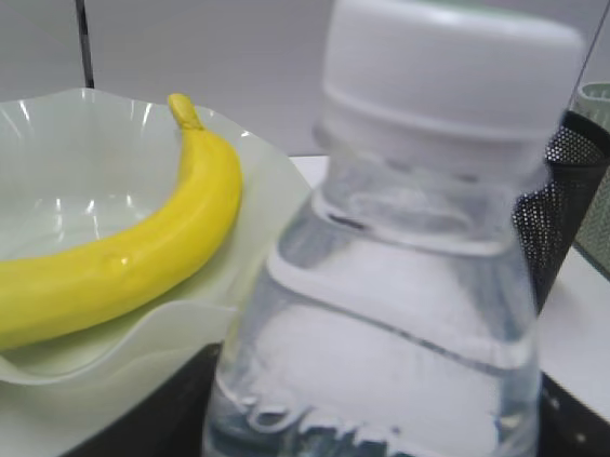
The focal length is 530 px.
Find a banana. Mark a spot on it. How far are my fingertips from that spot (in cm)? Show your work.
Where the fingertips would meet: at (355, 380), depth ≈ 12.0 cm
Banana: at (70, 291), depth ≈ 21.4 cm
Ahead = object depth - fingertip depth = 21.4 - 12.0 = 9.4 cm
Right of the fingertips ≈ -11.2 cm
Down from the fingertips ≈ -1.1 cm
Straight-line distance = sqrt(ahead^2 + right^2 + down^2) = sqrt(9.4^2 + (-11.2)^2 + (-1.1)^2) = 14.7 cm
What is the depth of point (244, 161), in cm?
29.8
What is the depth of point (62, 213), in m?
0.300
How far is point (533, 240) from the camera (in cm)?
24.4
